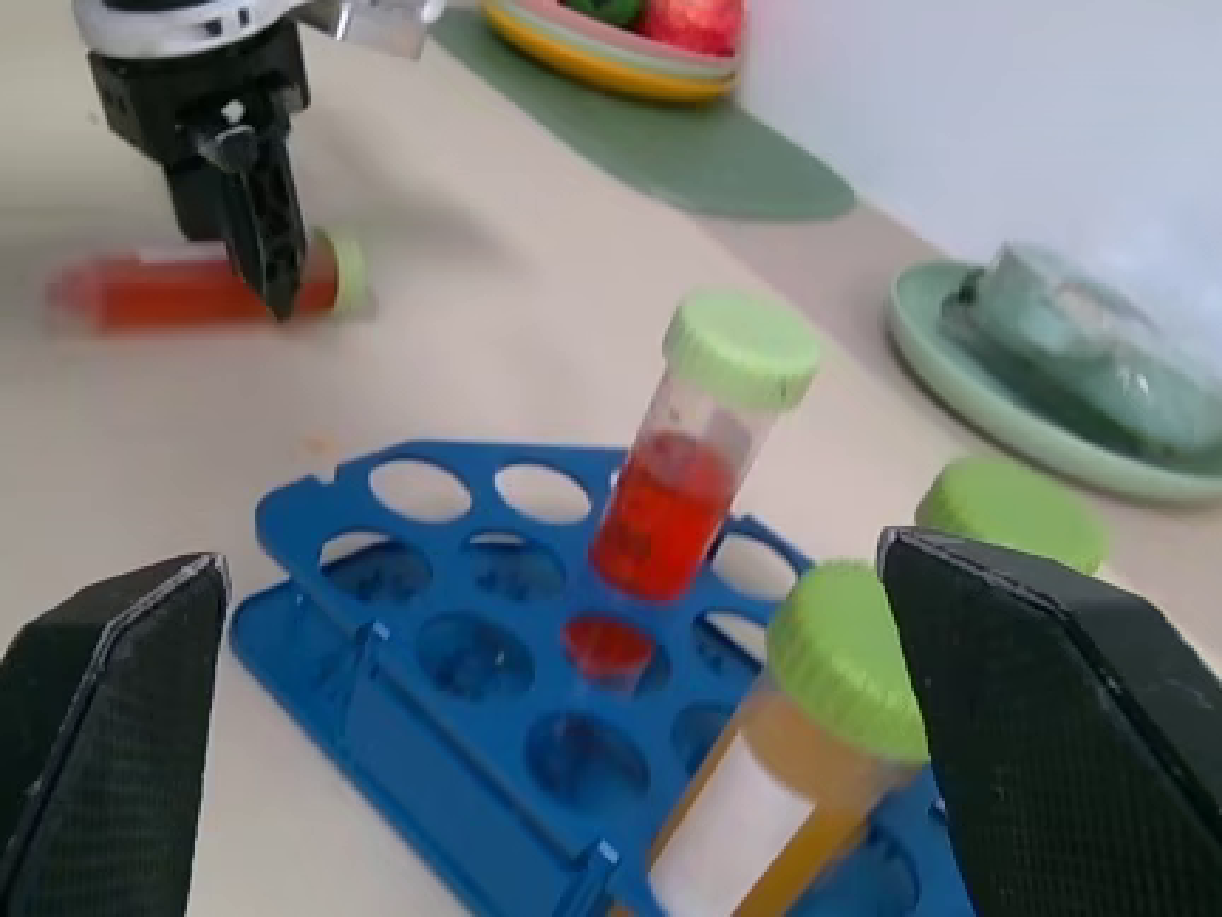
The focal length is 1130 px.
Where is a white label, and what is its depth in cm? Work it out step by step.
Position in the image: (731, 836)
Endpoints: (687, 813), (762, 873)
Size in pixels = √((762 - 687)² + (873 - 813)²) = 96 px
True size ≈ 1.6 cm
Depth = focal length · true size / size in pixels = 1130 · 1.6 / 96 = 18.8 cm
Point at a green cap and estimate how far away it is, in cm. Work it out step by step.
Position in the image: (748, 352)
Endpoints: (675, 314), (811, 382)
Size in pixels = √((811 - 675)² + (382 - 314)²) = 152 px
True size ≈ 3.3 cm
Depth = focal length · true size / size in pixels = 1130 · 3.3 / 152 = 24.5 cm
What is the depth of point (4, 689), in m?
0.071
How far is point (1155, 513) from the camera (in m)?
0.512
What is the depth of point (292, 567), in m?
0.260
